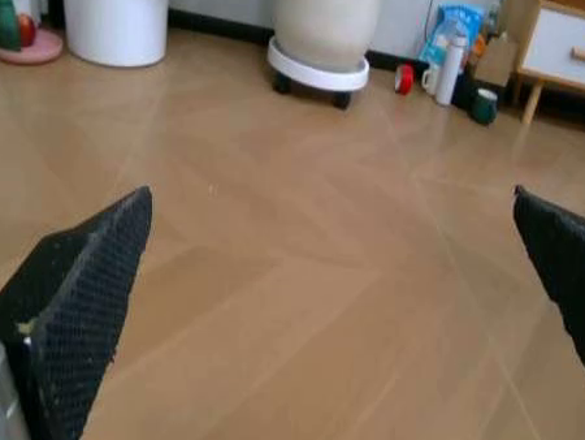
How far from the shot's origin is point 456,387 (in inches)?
29.22

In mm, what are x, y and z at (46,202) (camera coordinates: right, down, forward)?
(-517, -28, 872)

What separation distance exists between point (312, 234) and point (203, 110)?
0.557 m

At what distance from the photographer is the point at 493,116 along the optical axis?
1646mm

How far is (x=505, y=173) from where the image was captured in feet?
4.545

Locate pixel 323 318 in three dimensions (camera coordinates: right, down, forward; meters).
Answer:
(0.058, 0.137, 0.793)

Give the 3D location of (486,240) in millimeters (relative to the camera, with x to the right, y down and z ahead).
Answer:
(501, 38, 1086)

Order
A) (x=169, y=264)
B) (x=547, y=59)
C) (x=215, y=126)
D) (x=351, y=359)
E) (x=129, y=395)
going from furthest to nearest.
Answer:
(x=547, y=59) → (x=215, y=126) → (x=169, y=264) → (x=351, y=359) → (x=129, y=395)

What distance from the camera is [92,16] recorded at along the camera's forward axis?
4.375ft

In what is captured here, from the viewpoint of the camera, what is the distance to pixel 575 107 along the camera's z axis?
2015 millimetres

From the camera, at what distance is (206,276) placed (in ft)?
2.664

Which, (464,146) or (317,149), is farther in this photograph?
(464,146)

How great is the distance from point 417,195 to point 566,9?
3.169ft

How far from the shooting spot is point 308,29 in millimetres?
1386

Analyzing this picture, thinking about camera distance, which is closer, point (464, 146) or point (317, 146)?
point (317, 146)

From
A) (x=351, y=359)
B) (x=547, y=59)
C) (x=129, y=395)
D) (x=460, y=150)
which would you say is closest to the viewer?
(x=129, y=395)

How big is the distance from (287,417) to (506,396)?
39.7 centimetres

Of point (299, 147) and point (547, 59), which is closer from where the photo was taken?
point (299, 147)

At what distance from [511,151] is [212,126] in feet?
3.533

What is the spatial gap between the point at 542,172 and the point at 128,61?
146.0 cm

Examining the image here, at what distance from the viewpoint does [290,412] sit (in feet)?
2.133

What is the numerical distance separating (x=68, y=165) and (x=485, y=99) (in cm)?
147.2

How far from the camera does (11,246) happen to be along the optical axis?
2.523 ft
